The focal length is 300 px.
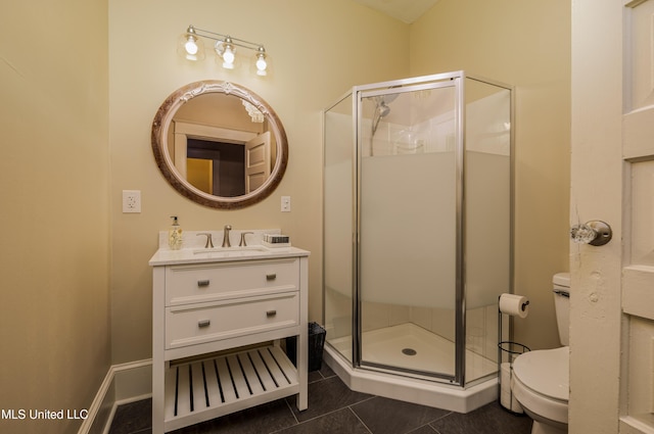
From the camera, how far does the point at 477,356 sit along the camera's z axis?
69.6 inches

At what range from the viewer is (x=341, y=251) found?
2.06m

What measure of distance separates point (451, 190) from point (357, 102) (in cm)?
83

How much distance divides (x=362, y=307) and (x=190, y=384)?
1072 millimetres

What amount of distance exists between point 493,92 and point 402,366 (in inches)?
69.6

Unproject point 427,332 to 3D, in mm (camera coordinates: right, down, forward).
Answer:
(769, 882, 2256)

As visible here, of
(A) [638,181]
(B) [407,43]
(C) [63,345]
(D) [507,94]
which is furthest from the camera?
(B) [407,43]

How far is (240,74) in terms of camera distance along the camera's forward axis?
193 centimetres

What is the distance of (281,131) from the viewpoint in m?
2.04

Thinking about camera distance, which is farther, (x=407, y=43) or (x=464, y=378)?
(x=407, y=43)

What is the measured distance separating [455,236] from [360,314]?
77 cm

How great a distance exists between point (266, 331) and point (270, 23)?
1993 mm

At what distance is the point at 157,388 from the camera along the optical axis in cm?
131

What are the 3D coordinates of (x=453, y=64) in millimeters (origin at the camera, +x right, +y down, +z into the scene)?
(979, -1181, 2291)

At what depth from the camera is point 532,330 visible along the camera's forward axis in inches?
69.2

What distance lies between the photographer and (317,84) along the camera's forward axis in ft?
7.25

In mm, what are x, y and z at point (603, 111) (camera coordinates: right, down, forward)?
(618, -235, 661)

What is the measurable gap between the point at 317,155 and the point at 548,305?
1.72 metres

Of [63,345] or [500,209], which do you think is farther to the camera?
[500,209]

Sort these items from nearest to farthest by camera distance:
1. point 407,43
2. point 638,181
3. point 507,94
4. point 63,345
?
1. point 638,181
2. point 63,345
3. point 507,94
4. point 407,43

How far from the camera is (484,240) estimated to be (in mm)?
1760

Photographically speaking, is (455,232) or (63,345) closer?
(63,345)

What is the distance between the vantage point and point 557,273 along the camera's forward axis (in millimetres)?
1636
